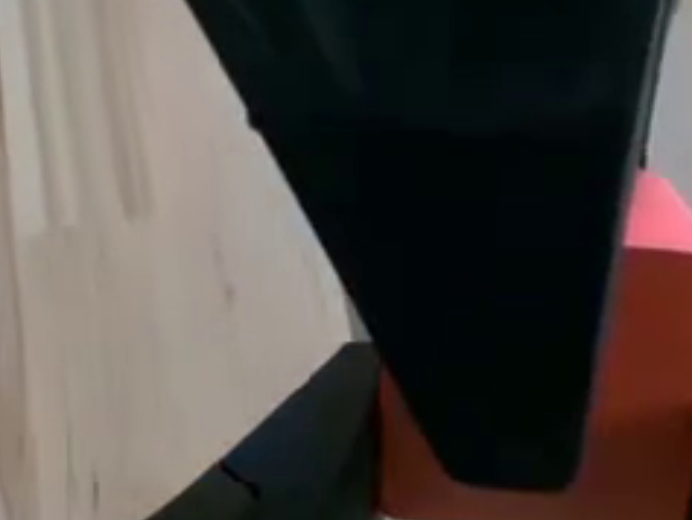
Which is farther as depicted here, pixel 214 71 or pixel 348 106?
pixel 214 71

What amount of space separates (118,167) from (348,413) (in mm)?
210

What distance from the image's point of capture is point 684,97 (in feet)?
0.898

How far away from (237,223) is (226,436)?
0.195 feet

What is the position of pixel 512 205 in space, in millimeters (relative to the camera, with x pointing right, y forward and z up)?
(11, 61, 4)

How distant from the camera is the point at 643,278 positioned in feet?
0.267

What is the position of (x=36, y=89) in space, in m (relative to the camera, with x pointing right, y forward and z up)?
(-0.092, 0.290, 0.052)

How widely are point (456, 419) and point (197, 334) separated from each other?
0.192 m

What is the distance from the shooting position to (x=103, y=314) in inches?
10.59

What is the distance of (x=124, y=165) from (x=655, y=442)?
22.2cm

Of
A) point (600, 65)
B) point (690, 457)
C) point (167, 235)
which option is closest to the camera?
point (600, 65)

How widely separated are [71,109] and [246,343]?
9.0 cm

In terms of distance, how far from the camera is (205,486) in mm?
73

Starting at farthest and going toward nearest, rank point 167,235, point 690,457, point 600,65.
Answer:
point 167,235
point 690,457
point 600,65

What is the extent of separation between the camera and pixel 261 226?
0.273 meters

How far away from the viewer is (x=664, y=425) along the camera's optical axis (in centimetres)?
8.4

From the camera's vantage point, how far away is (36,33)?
0.969 ft

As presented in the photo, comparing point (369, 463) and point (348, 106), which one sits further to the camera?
point (369, 463)

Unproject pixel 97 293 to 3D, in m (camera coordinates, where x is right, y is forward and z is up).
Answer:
(-0.068, 0.271, -0.009)

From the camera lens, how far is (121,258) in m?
0.273

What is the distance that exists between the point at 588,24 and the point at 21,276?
246 mm

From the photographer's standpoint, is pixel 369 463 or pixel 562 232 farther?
pixel 369 463

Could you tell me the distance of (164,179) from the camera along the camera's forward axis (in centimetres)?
27.9
